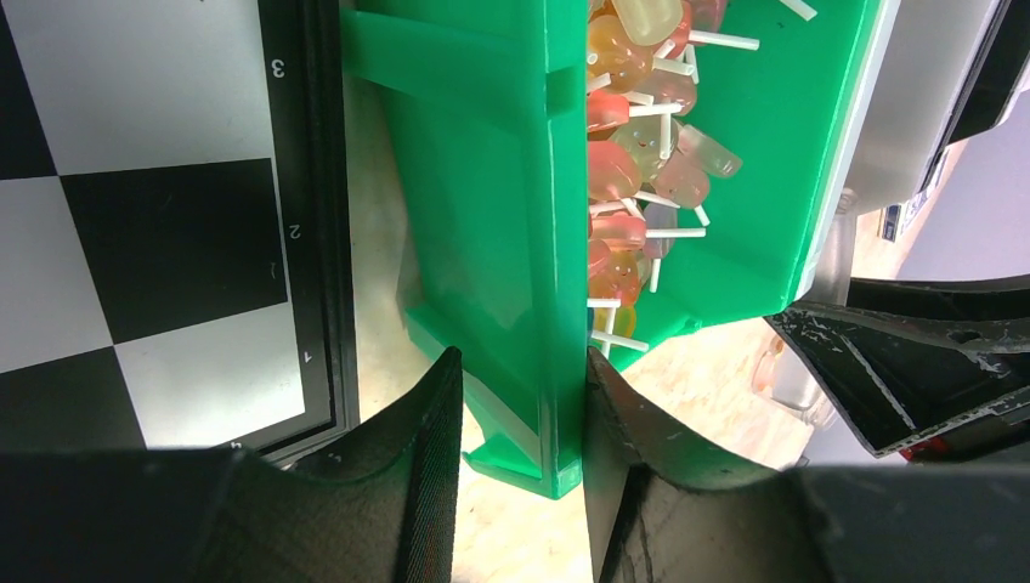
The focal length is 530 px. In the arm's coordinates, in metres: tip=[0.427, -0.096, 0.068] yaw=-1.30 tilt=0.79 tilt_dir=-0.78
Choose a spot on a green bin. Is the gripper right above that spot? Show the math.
Green bin: pixel (474, 61)
Where the gripper would land: (464, 318)
Offset right in the picture: about -0.023 m
Offset up in the picture: about 0.081 m
Picture right, in the arm's axes = (cos(yaw), sin(yaw)) = (cos(-1.30), sin(-1.30)) = (0.267, -0.964)
Picture up, in the arm's axes = (-sin(yaw), cos(yaw)) = (0.964, 0.267)
Move = offset right * picture right + offset up * picture up = -0.023 * (0.267, -0.964) + 0.081 * (0.964, 0.267) = (0.072, 0.044) m
Target = tip + move = (0.427, -0.096) + (0.072, 0.044) = (0.499, -0.052) m
Length of the move = sqrt(0.072^2 + 0.044^2) = 0.084 m
Lined up (within 0.02 m)? 0.084 >= 0.02, so no
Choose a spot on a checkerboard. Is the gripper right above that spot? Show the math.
Checkerboard: pixel (162, 355)
Where the gripper would land: (464, 318)
Offset right in the picture: about -0.078 m
Offset up in the picture: about 0.024 m (measured parallel to the ground, though from here the point appears below the landing spot)
Picture right, in the arm's axes = (cos(yaw), sin(yaw)) = (cos(-1.30), sin(-1.30)) = (0.267, -0.964)
Picture up, in the arm's axes = (-sin(yaw), cos(yaw)) = (0.964, 0.267)
Move = offset right * picture right + offset up * picture up = -0.078 * (0.267, -0.964) + 0.024 * (0.964, 0.267) = (0.002, 0.082) m
Target = tip + move = (0.427, -0.096) + (0.002, 0.082) = (0.429, -0.014) m
Length of the move = sqrt(0.002^2 + 0.082^2) = 0.082 m
Lined up (within 0.02 m)? 0.082 >= 0.02, so no
